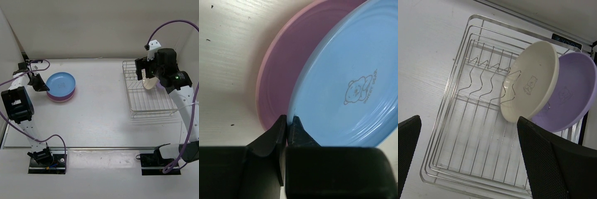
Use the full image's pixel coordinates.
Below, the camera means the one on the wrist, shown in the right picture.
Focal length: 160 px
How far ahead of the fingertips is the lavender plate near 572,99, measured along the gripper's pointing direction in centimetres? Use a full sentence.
In the gripper's forward direction, the gap from the tips to the lavender plate near 572,99 measures 15.1 centimetres.

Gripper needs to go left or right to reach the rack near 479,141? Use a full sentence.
To bring the tool in line with the rack near 479,141, nudge it right.

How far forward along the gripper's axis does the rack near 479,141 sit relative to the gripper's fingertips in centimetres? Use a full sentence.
The forward offset of the rack near 479,141 from the gripper's fingertips along the approach axis is 11.9 centimetres.

